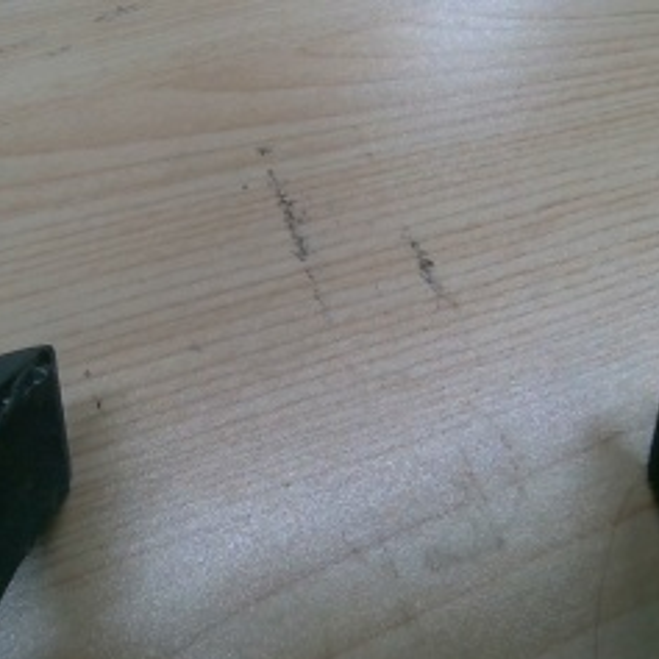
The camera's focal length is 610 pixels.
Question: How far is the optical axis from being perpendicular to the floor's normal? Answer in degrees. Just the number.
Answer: 63

